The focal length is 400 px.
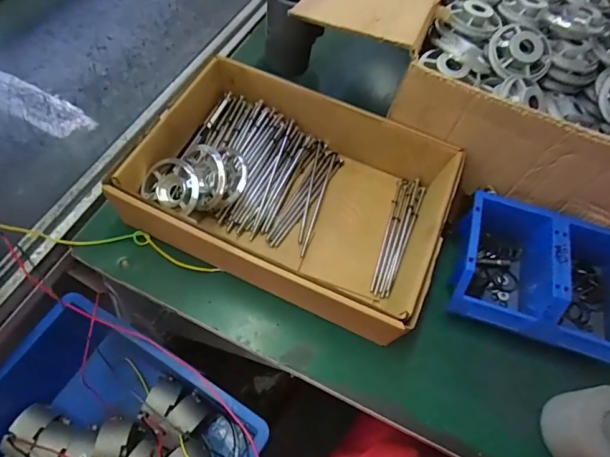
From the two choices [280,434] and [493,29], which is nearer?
[493,29]

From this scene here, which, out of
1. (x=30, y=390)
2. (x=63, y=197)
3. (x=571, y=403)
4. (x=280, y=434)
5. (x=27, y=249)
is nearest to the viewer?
(x=571, y=403)

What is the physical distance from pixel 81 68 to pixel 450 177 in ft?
2.033

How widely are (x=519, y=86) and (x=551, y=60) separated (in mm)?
76

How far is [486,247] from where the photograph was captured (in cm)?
57.5

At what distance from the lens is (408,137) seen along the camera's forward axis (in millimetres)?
557

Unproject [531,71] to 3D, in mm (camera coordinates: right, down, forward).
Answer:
(284, -198, 526)

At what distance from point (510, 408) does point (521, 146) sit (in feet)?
1.047

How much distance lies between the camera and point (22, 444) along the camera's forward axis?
545 mm

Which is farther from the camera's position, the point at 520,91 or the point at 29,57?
the point at 29,57

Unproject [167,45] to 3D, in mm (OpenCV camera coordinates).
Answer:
(-248, -329, 711)

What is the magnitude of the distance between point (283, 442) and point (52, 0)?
1.104 meters

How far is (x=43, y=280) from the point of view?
1.626 feet

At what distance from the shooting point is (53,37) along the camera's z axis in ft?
2.291

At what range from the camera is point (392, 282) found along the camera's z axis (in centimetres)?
51.4

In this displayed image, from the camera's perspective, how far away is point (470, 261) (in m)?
0.483

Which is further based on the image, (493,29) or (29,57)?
(29,57)

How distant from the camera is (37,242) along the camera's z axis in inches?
19.68

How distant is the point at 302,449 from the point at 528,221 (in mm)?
802

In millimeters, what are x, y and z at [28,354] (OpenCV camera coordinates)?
(-437, 200, 614)

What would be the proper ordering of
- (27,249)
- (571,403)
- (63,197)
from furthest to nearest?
(63,197)
(27,249)
(571,403)

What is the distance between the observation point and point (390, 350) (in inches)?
19.43

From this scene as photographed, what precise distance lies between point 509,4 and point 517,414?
0.541 metres
